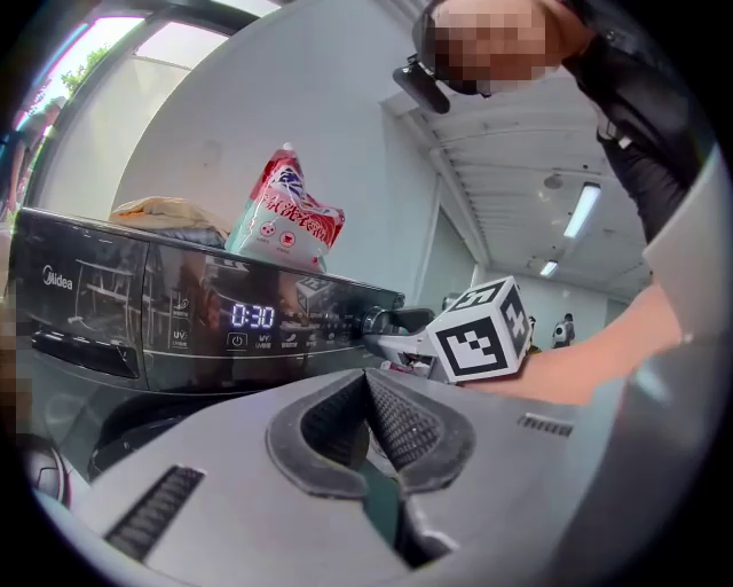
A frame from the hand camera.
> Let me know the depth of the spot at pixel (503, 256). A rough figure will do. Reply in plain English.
The camera is 4.4m from the spot at pixel (503, 256).
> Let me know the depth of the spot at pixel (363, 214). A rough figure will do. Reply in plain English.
The camera is 1.2m from the spot at pixel (363, 214).
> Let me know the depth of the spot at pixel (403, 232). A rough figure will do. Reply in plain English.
The camera is 1.6m from the spot at pixel (403, 232).
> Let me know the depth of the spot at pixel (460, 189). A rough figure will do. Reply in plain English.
The camera is 2.2m from the spot at pixel (460, 189).
